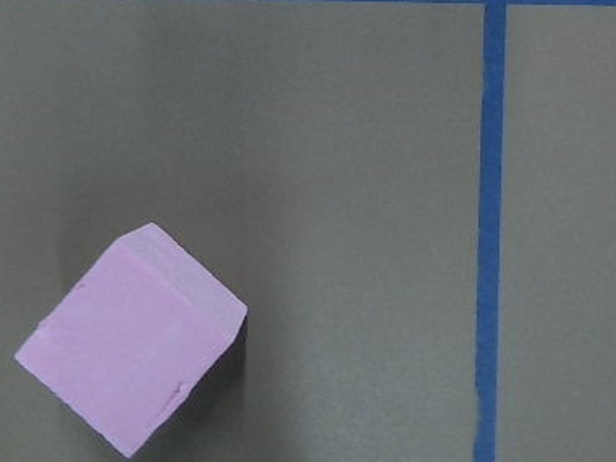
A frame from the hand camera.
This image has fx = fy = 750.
**Question:** The light pink block at <146, 323> — how wide is it in reality (centimetres)? A rough figure will do. Spell it out.
**Answer:** Eight centimetres

